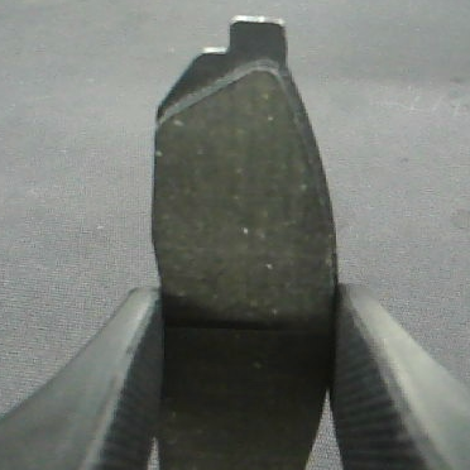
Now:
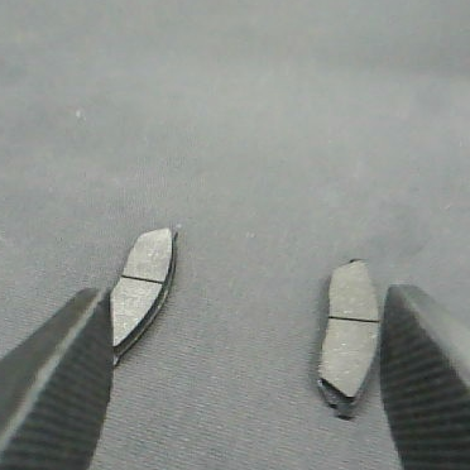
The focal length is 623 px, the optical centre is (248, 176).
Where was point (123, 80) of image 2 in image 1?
[41, 105]
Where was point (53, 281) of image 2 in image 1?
out of view
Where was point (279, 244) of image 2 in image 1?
hidden
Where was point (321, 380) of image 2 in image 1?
hidden
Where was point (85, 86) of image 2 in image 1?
[1, 113]
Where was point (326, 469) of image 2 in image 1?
hidden
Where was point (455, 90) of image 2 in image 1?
[368, 91]
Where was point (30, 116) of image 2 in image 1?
out of view
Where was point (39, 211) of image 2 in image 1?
out of view
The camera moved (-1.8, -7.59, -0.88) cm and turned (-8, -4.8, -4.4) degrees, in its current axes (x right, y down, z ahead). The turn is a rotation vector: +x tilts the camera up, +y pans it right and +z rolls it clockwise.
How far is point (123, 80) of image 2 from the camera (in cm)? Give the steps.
In image 1: (41, 105)
Lens distortion: small
With the camera's turn undone = (41, 105) rotated by (8, 4.8, 4.4) degrees = (102, 4)
Disparity in y = 4 - 80 = -76 px
Pixels from centre = 4 - 176 = -172 px
Depth = (focal length * move down - pixels from centre * move ahead) / disparity = (623 * (-7.59) - (-172) * (-0.88)) / (-76) = (-4728.57 - 151.36) / (-76) = -4879.93 / (-76) = 64.2 cm
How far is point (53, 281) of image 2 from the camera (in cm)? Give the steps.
In image 1: out of view, so can't triangulate
Estimated depth: about 46.8 cm
